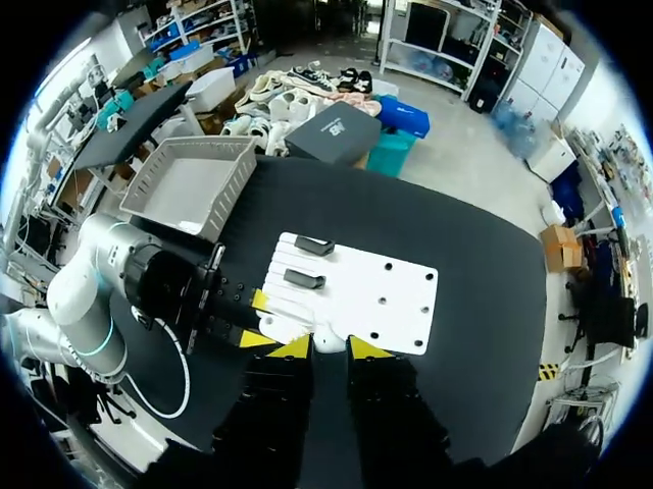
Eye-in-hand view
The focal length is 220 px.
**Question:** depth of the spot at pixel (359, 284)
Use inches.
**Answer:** 14.1in

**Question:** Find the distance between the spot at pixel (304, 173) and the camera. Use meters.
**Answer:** 0.447m

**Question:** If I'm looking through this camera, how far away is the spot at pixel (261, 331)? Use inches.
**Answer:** 7.6in

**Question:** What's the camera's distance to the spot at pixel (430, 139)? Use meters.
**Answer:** 1.569m

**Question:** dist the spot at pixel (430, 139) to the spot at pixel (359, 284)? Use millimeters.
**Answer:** 1833mm

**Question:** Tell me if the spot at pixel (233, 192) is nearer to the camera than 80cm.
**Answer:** Yes

